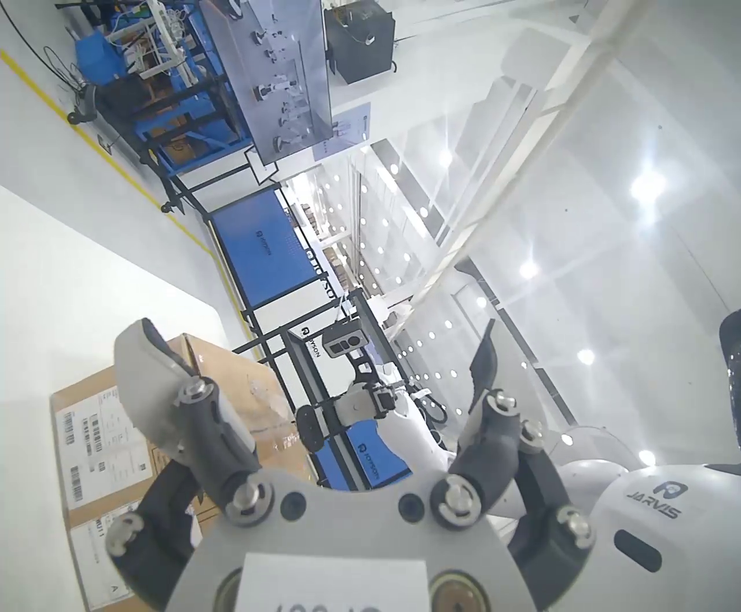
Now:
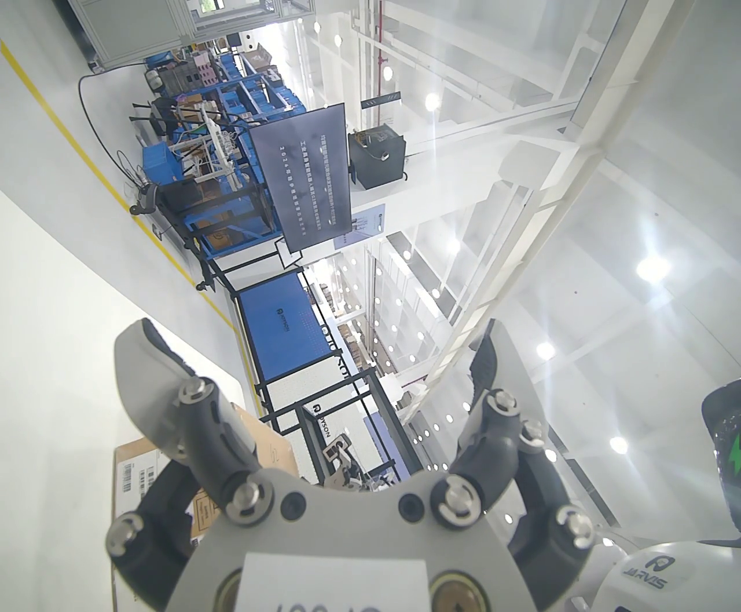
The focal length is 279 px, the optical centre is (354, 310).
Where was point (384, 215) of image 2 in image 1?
[369, 118]
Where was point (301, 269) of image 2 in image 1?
[278, 185]
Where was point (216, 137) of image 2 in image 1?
[160, 17]
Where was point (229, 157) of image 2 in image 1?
[178, 43]
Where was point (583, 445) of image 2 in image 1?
[553, 356]
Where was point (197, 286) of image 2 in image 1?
[162, 208]
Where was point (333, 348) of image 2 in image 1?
[319, 271]
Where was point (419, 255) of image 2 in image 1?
[407, 169]
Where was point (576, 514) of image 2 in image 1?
on the gripper
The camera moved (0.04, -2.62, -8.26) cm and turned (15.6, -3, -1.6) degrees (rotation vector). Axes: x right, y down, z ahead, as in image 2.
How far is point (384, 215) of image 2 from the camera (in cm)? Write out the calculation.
In image 1: (369, 118)
Lens distortion: small
Without the rotation = (369, 118) rotated by (-15.6, 3, 1.6) degrees = (385, 214)
Shift in x = 385 - 384 = 1 px, too small to triangulate
Depth: about 417.8 cm
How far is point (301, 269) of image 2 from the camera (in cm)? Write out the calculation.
In image 1: (278, 185)
Lens distortion: small
Without the rotation = (278, 185) rotated by (-15.6, 3, 1.6) degrees = (301, 267)
Shift in y = 267 - 269 = -2 px, too small to triangulate
Depth: about 416.2 cm
